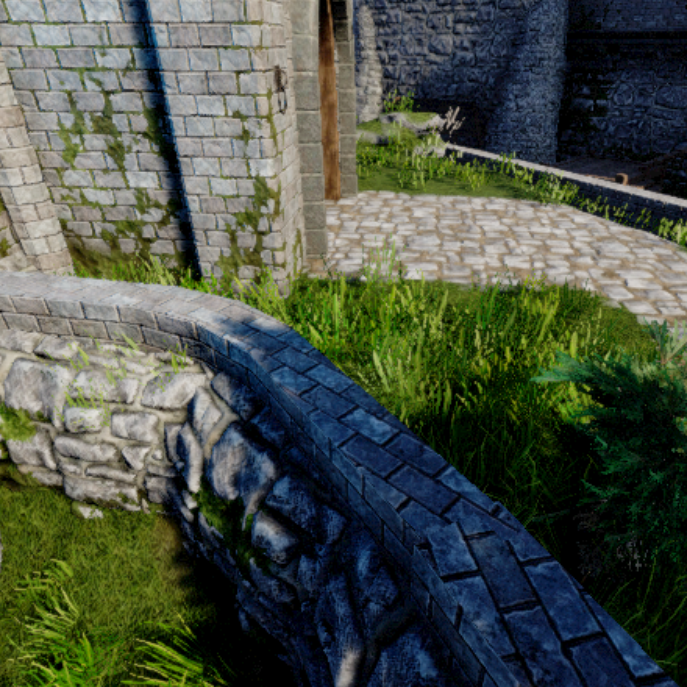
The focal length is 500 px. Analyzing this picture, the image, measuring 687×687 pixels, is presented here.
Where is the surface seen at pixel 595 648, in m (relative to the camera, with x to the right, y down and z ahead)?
(0.94, 1.14, 1.75)

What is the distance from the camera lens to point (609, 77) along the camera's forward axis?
20978mm

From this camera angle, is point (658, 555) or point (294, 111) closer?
point (658, 555)

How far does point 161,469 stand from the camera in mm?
4252

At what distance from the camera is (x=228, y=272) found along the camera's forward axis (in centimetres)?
583

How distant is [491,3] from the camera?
70.0 feet

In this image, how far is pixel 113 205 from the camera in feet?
19.3

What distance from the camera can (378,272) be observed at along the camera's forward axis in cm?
661

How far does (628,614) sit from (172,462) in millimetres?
3422

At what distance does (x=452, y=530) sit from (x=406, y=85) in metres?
26.7

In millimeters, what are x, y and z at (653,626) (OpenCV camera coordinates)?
(1648, 1507, 2481)

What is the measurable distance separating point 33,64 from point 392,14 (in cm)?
2345

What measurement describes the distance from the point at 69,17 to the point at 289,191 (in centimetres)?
249

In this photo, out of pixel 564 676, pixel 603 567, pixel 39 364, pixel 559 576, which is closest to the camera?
pixel 564 676

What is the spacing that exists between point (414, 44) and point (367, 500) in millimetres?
26336

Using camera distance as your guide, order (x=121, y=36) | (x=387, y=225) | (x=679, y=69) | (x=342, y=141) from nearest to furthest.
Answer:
(x=121, y=36) < (x=387, y=225) < (x=342, y=141) < (x=679, y=69)

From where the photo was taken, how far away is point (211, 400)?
4.07m

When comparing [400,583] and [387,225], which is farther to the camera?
[387,225]

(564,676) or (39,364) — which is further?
(39,364)

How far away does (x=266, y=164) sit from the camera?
5165 millimetres

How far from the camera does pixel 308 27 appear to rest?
5.83 m

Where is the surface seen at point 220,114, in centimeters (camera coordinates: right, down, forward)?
(-116, -218, 500)

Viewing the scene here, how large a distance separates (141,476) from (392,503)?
2.86 m
